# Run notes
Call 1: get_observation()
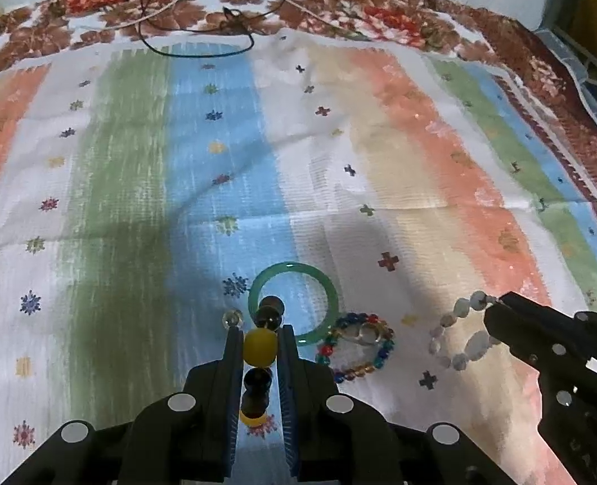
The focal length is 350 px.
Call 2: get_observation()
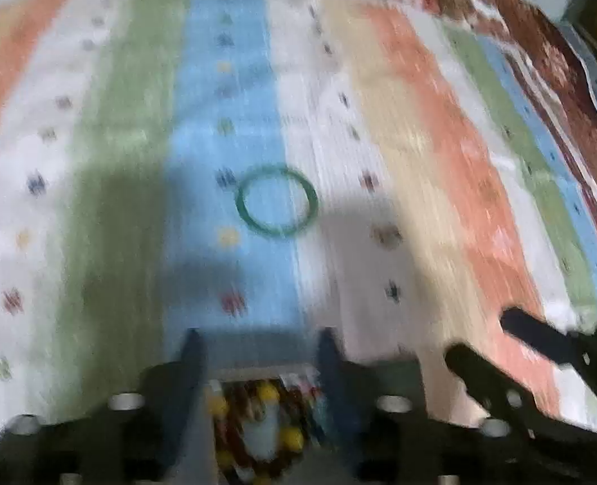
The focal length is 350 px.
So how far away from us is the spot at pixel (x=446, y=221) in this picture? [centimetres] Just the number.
36.0
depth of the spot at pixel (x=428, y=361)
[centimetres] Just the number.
28.4
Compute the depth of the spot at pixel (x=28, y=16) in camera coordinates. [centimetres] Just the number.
34.9
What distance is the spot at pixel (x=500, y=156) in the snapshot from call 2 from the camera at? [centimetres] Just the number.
45.6
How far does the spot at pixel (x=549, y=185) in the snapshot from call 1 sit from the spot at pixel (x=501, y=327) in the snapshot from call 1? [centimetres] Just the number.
50.5
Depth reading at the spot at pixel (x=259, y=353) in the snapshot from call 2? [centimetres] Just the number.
25.5
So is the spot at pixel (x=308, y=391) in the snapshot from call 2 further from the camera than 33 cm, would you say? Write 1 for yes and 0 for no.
0
